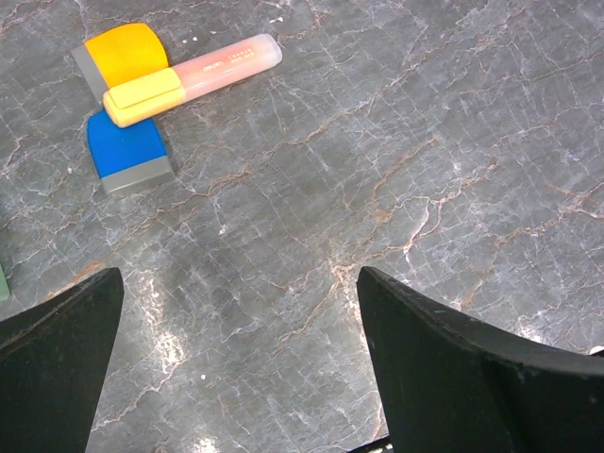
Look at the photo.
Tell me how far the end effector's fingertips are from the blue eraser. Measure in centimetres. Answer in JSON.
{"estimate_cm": 13.3}
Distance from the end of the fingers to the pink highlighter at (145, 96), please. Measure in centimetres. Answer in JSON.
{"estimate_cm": 13.9}
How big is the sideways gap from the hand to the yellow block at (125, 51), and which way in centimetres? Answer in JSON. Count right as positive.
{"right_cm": -7.1}
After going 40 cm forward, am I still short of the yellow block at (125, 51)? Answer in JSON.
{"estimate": false}
